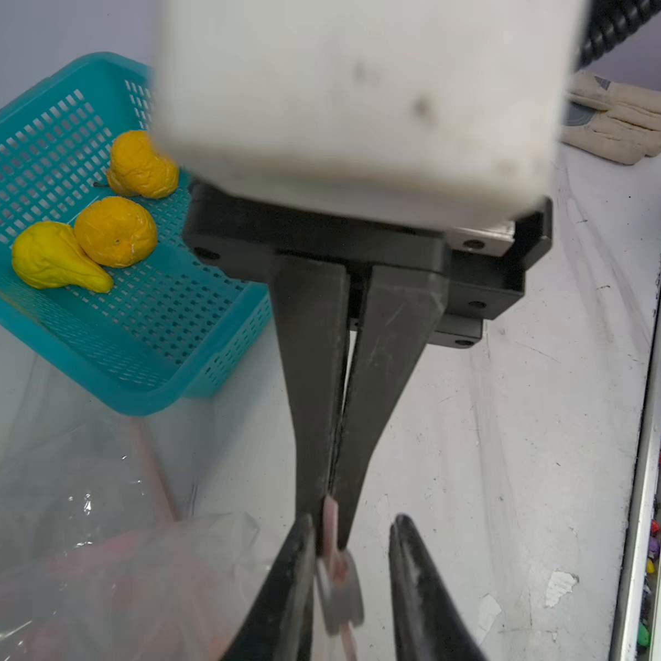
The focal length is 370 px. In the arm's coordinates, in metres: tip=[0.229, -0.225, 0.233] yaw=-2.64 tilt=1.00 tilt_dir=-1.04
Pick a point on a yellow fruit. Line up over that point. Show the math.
Yellow fruit: at (49, 260)
Where the gripper would land: (377, 549)
Error right in the picture ~ -0.306 m
Error up in the picture ~ 0.227 m
Picture right, in the arm's axes = (cos(yaw), sin(yaw)) = (cos(-2.64), sin(-2.64)) = (-0.877, -0.481)
Picture up, in the arm's axes = (-sin(yaw), cos(yaw)) = (0.481, -0.877)
Move = error right * picture right + error up * picture up = -0.306 * (-0.877, -0.481) + 0.227 * (0.481, -0.877) = (0.378, -0.052) m
New position = tip + move = (0.229, -0.225) + (0.378, -0.052) = (0.607, -0.277) m
Length of the move = sqrt(0.378**2 + (-0.052)**2) = 0.382 m
Lined up to begin with (within 0.02 m)? 0.382 >= 0.02, so no
